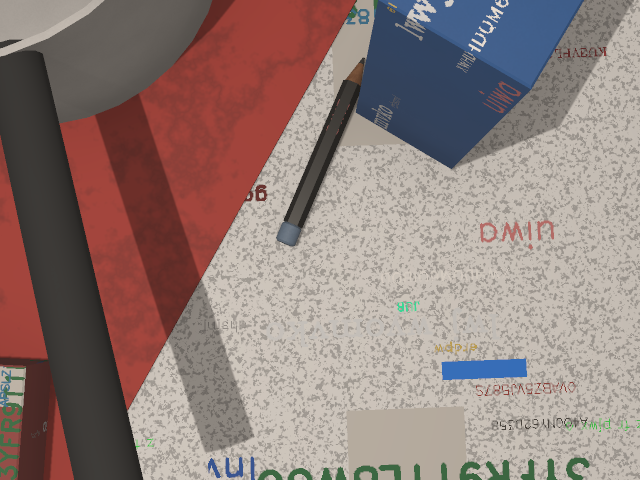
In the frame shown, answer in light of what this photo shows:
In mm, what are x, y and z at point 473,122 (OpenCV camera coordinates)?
(61, -47, 329)

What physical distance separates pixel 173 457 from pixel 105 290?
9.0 centimetres

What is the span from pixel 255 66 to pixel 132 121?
0.226 feet

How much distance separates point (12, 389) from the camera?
1.224 ft

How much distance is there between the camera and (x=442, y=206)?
421 mm

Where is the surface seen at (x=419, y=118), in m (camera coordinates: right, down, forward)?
(0.044, -0.054, 0.367)

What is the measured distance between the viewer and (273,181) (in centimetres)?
42.1

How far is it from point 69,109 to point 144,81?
39 millimetres

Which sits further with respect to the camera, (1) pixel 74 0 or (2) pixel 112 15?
(1) pixel 74 0

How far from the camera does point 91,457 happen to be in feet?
0.88

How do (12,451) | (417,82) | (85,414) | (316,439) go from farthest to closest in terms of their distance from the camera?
1. (316,439)
2. (12,451)
3. (417,82)
4. (85,414)

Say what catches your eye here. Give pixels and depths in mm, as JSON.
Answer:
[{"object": "pencil", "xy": [321, 157], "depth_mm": 413}]

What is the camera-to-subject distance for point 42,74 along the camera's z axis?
312 mm

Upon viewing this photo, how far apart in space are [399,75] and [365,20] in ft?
0.37

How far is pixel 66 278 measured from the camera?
0.934ft

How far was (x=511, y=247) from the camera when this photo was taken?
1.375ft

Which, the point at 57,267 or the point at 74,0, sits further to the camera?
the point at 74,0

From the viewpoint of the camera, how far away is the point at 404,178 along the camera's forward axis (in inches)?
16.60
